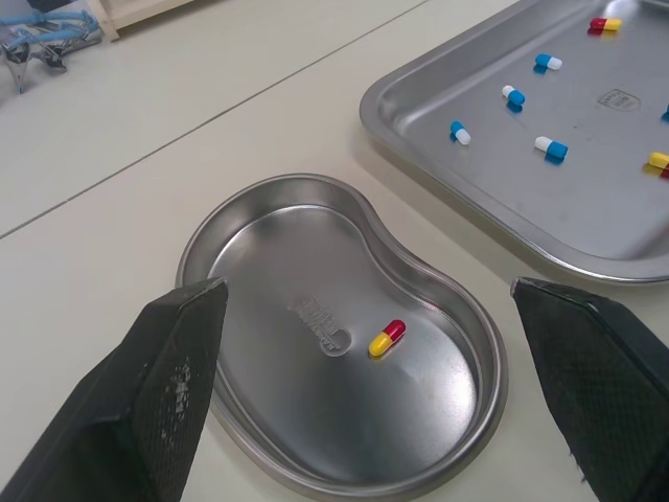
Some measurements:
Query: Would you say the spot at (216, 134) sits under 5.2in away from the camera?
Result: No.
Query: Can you estimate how far the spot at (493, 401) is from the spot at (363, 310)? (in inches)
Result: Roughly 3.0in in a straight line.
Query: Roughly how far is the spot at (618, 104) from the spot at (537, 306) in the actual scene? (in inches)
Result: ~9.9in
Query: How far is the spot at (438, 326) from me, looking through this camera? (in inches)
Result: It's about 7.6in away.
